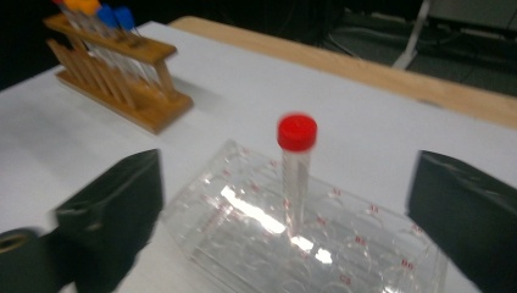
- Before I do anything, I need to know how wide the red screw cap seen at 296,125 is. Answer in a sentence.
- Measured across, the red screw cap seen at 296,125 comes to 19 mm.
- How far is the wooden rack seen at 115,71 from me, looking through this camera? Answer in a sentence.
- Seen from the camera, the wooden rack seen at 115,71 lies at a depth of 297 mm.
- Give the depth of the red screw cap seen at 296,125 relative to the camera. Answer in a sentence.
- The camera sees the red screw cap seen at 296,125 at a depth of 136 mm.
